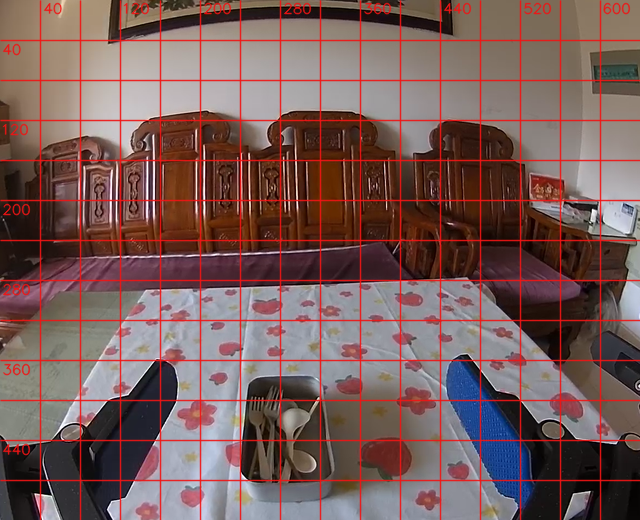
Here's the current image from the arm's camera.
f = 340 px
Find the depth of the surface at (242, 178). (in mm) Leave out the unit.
1530
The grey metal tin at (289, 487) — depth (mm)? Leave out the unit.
347
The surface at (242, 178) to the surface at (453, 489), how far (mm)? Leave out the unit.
1468
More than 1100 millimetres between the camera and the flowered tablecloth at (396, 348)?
no
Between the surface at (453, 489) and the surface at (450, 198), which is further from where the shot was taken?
surface at (450, 198)
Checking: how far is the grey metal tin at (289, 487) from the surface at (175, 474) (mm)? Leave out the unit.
182
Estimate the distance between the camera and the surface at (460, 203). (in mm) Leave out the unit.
1628
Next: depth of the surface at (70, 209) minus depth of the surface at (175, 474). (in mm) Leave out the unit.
1073
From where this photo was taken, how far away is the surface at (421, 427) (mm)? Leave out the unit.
490
